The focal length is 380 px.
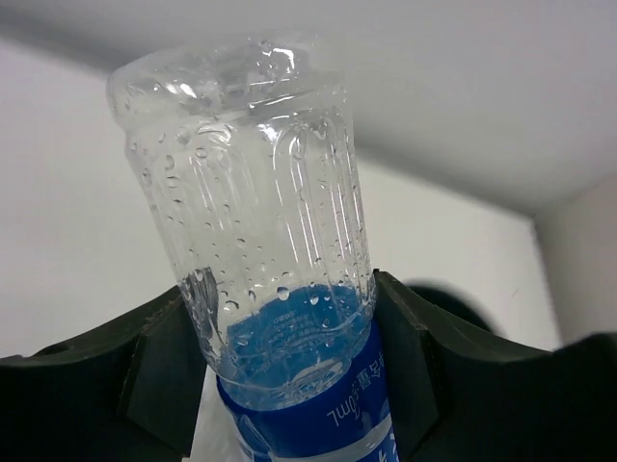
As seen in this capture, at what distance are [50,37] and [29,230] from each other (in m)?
0.305

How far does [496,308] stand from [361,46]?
52.2 cm

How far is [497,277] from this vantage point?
73.8 centimetres

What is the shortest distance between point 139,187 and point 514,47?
57.9cm

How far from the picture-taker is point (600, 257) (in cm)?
79.6

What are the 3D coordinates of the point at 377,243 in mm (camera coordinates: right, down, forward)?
(110, 19, 637)

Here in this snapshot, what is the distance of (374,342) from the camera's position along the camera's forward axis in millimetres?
136

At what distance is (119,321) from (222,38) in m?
0.576

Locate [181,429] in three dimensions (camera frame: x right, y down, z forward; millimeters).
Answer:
(-37, 57, 108)

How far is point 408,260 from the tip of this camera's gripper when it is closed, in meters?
0.533

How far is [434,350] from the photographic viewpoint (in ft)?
0.255

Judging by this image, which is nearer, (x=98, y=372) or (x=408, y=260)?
(x=98, y=372)

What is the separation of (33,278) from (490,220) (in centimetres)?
79.3

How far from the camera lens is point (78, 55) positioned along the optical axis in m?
0.540

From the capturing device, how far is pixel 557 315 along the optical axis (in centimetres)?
78.9

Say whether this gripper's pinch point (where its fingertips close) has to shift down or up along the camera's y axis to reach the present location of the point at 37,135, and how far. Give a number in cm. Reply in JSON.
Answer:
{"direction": "up", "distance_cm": 13.9}

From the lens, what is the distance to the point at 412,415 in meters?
0.096

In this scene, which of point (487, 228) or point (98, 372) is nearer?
point (98, 372)

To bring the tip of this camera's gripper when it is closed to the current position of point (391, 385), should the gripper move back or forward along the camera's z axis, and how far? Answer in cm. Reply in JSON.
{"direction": "back", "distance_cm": 3.0}

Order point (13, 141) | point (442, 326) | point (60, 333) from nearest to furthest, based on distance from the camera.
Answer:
1. point (442, 326)
2. point (60, 333)
3. point (13, 141)

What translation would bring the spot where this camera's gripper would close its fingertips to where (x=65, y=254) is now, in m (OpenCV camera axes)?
(-0.275, 0.008, 0.278)

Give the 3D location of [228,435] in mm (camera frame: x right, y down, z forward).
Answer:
(-96, 233, 427)

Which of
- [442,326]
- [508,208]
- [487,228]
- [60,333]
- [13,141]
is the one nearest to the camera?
[442,326]

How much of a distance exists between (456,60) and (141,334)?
2.093 feet

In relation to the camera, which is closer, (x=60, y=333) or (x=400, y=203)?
(x=60, y=333)

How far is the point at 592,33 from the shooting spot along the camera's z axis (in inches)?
21.17

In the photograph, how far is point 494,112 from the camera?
26.52 inches
